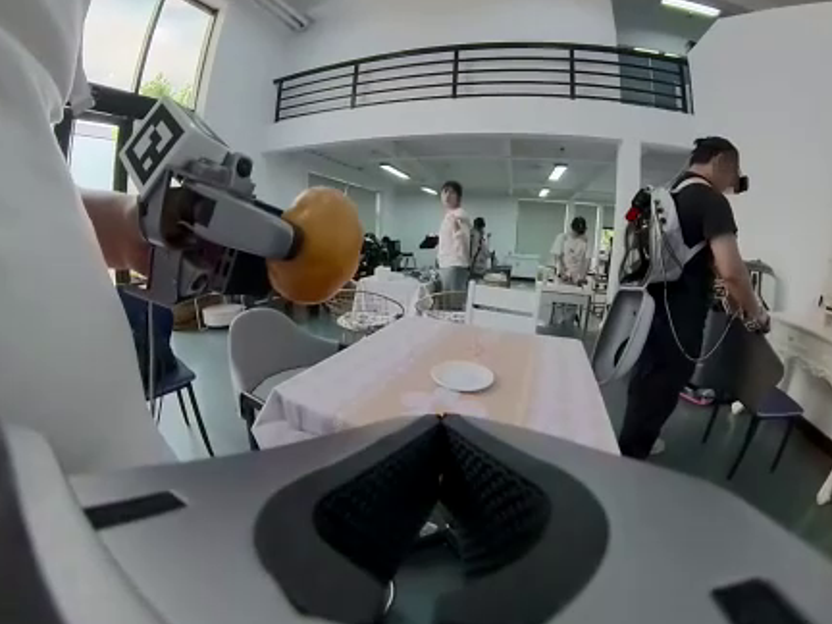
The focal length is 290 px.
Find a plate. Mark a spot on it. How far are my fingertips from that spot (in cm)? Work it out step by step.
Where the fingertips would meet: pixel (432, 410), depth ≈ 10.7 cm
Plate: pixel (463, 378), depth ≈ 68.8 cm
Forward = object depth - fingertip depth = 68.8 - 10.7 = 58.1 cm
Right of the fingertips ≈ 3.8 cm
Down from the fingertips ≈ 20.3 cm
Straight-line distance = √(forward² + right² + down²) = √(58.1² + 3.8² + 20.3²) = 61.7 cm
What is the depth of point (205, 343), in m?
2.479
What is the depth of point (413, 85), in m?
3.671
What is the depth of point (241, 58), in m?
3.445
